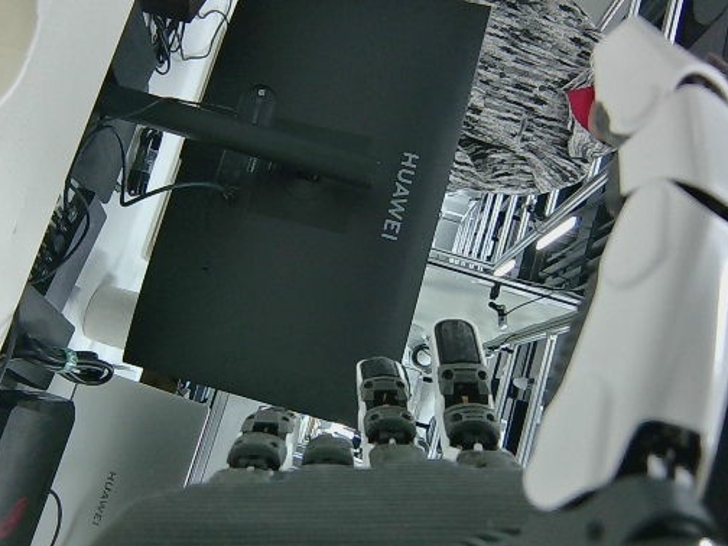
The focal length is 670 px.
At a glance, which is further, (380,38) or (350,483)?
(380,38)

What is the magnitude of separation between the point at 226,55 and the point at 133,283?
0.394 metres

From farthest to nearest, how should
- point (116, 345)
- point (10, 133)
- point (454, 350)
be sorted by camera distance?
point (116, 345), point (10, 133), point (454, 350)

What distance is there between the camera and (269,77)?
821mm

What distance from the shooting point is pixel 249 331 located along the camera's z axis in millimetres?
744

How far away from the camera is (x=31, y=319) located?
2.215ft

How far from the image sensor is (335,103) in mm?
805

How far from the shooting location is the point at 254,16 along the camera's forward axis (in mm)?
846

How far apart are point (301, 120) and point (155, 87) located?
0.246 metres

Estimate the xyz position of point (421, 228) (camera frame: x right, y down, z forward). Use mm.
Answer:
(64, -50, 764)

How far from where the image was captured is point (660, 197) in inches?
3.81

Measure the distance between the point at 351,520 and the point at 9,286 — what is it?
52.9 centimetres

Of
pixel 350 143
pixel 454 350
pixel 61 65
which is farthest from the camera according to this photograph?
pixel 350 143

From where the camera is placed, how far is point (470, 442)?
0.202 meters

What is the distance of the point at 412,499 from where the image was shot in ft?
0.344

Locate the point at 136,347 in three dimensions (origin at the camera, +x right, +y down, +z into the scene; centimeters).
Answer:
(-26.2, 8.6, 75.9)

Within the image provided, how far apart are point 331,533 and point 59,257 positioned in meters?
0.727

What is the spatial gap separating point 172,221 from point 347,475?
71.4 centimetres

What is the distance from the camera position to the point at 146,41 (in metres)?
0.759

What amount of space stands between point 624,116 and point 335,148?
24.34 inches

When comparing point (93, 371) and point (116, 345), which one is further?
point (116, 345)

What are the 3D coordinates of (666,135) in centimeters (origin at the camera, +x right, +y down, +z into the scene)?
(4.6, -2.1, 10.4)

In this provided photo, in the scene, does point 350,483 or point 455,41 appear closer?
point 350,483
